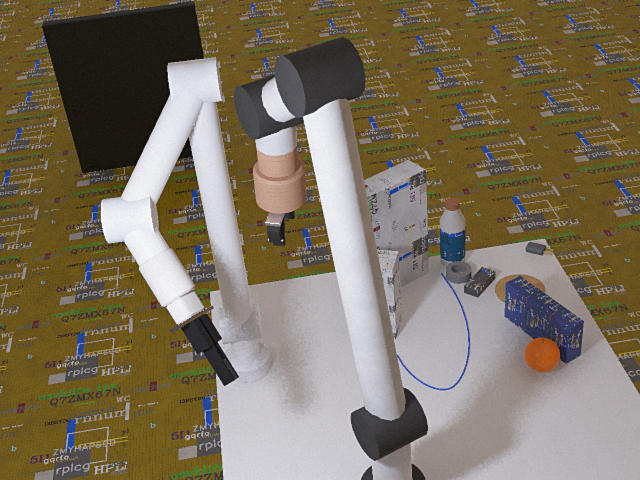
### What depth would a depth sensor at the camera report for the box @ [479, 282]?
It's 1.91 meters away.

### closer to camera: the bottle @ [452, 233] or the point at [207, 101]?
The point at [207, 101], it seems.

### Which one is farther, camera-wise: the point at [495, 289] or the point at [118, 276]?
Farther: the point at [118, 276]

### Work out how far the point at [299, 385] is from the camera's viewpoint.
It's about 1.74 meters away.

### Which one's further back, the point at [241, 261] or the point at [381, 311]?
The point at [241, 261] is more distant.

